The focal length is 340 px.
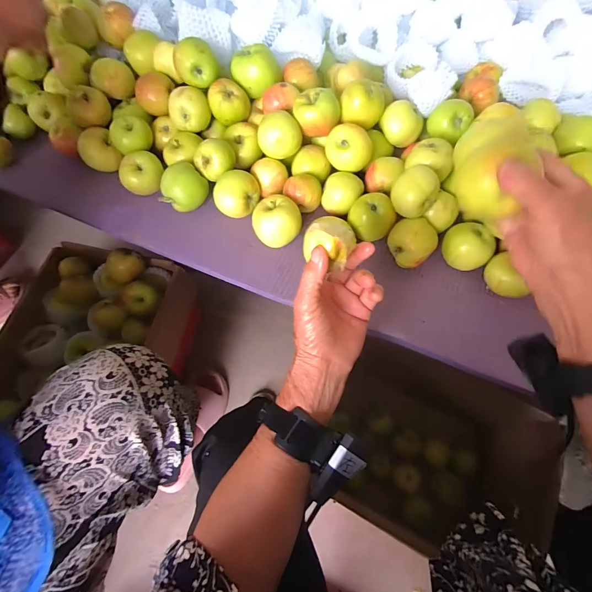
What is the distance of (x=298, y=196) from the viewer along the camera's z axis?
48.4 cm

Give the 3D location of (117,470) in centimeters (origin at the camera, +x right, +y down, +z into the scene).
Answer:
(-19.5, 19.0, 36.8)

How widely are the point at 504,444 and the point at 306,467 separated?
1.919ft

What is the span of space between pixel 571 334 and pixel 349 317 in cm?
17.8

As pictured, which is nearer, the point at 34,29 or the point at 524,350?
the point at 524,350

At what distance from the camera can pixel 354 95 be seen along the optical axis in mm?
477

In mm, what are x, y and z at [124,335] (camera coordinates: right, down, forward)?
(-337, 78, 663)

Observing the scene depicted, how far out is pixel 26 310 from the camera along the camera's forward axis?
67.0 centimetres

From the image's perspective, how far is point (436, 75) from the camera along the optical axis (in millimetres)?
473

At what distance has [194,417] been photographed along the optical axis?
0.54 meters

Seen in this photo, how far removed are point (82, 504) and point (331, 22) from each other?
2.612 feet

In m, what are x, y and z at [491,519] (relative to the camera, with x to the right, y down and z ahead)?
(0.199, 0.227, 0.343)

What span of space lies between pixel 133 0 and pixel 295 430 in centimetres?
76.2

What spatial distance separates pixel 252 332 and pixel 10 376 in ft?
1.69

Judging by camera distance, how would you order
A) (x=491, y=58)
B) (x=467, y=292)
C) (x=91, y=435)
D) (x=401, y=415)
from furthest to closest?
(x=401, y=415) > (x=491, y=58) > (x=467, y=292) > (x=91, y=435)

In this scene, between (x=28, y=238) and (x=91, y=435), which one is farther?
(x=28, y=238)

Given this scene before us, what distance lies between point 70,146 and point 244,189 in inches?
13.27

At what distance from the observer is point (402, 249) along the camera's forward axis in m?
0.45

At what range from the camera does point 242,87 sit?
1.714ft

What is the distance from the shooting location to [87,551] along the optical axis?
0.37 metres

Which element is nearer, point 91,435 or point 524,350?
point 524,350

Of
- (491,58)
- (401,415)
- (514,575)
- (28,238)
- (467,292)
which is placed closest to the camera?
(514,575)

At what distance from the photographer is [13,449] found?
1.101ft
